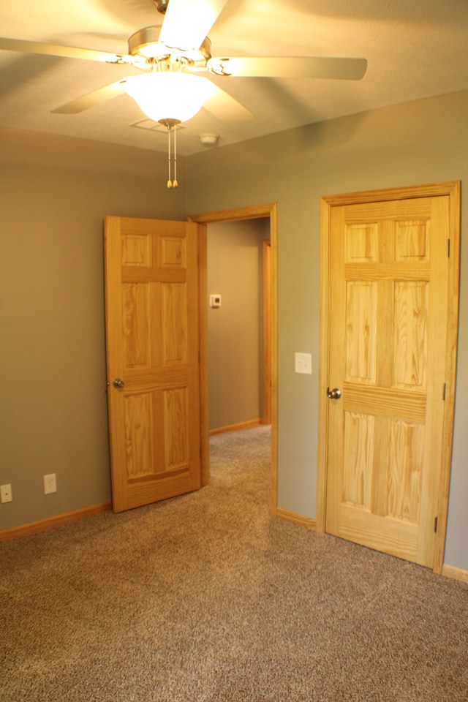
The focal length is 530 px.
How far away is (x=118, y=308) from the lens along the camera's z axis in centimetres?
351

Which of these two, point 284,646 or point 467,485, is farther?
point 467,485

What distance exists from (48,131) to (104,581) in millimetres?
2629

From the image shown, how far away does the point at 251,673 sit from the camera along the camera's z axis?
214cm

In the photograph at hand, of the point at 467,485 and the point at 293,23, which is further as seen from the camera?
the point at 467,485

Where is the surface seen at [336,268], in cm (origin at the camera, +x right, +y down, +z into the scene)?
(61, -49, 314)

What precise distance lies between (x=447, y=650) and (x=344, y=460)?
3.80 ft

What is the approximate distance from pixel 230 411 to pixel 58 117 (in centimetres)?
345

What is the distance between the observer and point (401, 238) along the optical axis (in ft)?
9.43

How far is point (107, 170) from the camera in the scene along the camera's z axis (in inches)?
141

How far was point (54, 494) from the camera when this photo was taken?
3.47 m

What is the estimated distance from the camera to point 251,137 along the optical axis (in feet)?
11.2

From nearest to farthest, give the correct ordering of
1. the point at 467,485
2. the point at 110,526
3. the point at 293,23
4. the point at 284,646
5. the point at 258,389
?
the point at 293,23
the point at 284,646
the point at 467,485
the point at 110,526
the point at 258,389

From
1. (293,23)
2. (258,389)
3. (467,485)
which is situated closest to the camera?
(293,23)

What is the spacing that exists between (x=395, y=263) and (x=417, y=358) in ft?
1.74

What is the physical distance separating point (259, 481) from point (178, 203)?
2.24 metres

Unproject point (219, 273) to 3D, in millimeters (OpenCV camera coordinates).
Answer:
(-146, -799, 5445)

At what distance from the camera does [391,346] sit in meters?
2.96

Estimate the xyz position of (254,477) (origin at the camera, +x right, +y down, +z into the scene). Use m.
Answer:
(0.17, 1.03, 4.29)

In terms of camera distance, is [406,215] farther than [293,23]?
Yes

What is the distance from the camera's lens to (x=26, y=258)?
325 cm

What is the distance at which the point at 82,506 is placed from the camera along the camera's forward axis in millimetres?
3611

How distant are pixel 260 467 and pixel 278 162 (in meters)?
2.49
